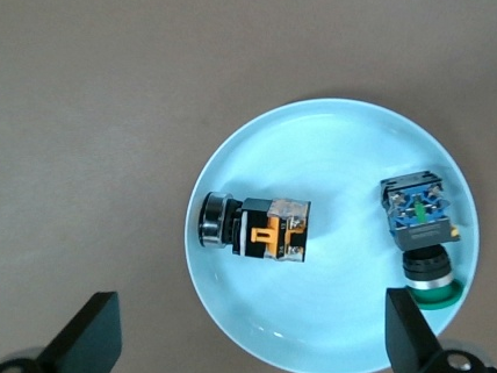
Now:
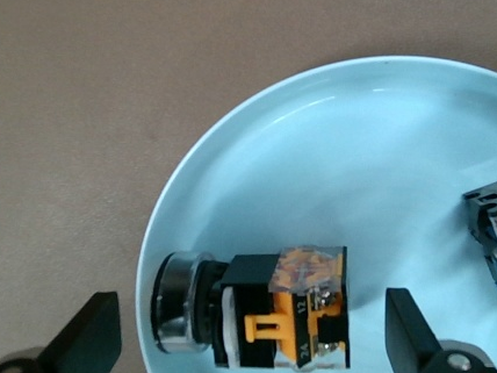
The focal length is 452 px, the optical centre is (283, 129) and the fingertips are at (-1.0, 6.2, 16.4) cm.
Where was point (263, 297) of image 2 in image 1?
[263, 219]
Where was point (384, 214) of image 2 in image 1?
[335, 186]
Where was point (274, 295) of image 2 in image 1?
[269, 218]
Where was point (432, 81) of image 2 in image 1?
[371, 116]
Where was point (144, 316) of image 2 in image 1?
[192, 226]
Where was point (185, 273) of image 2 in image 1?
[219, 204]
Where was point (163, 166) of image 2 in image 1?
[208, 141]
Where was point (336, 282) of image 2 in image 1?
[303, 216]
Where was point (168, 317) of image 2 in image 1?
[209, 225]
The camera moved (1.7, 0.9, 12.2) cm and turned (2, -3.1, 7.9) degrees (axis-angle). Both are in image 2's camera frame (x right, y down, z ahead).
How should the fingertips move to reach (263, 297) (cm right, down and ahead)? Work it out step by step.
In image 1: (263, 219)
Lens distortion: small
Without the rotation = (263, 219) rotated by (-2, 3.1, -7.9) degrees = (301, 236)
Shift in y = 236 - 297 = -61 px
Pixels from centre = 236 - 129 = 107 px
Depth = (focal length * move down - pixels from centre * move ahead) / shift = (452 * 0.9 - 107 * 12.2) / (-61) = (406.8 - 1305.4) / (-61) = -898.6 / (-61) = 14.7 cm
Right of the camera = (x - centre x) * depth / focal length = (263 - 283) * 14.7 / 452 = -0.7 cm
Down from the camera = (y - centre y) * depth / focal length = (297 - 129) * 14.7 / 452 = 5.5 cm
Offset = (right, down, depth) - fingertips = (-0.7, 5.5, 14.7) - (-1.0, 6.2, 16.4) = (0.3, -0.7, -1.7) cm
Between the fingers? yes
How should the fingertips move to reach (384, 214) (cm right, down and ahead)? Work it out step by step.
In image 1: (335, 186)
Lens distortion: small
Without the rotation = (335, 186) rotated by (-2, 3.1, -7.9) degrees = (369, 193)
Shift in y = 193 - 214 = -21 px
Pixels from centre = 193 - 129 = 64 px
Depth = (focal length * move down - pixels from centre * move ahead) / shift = (452 * 0.9 - 64 * 12.2) / (-21) = (406.8 - 780.8) / (-21) = -374 / (-21) = 17.8 cm
Right of the camera = (x - centre x) * depth / focal length = (384 - 283) * 17.8 / 452 = 4.0 cm
Down from the camera = (y - centre y) * depth / focal length = (214 - 129) * 17.8 / 452 = 3.3 cm
Offset = (right, down, depth) - fingertips = (4.0, 3.3, 17.8) - (-1.0, 6.2, 16.4) = (5.0, -2.9, 1.4) cm
Between the fingers? no
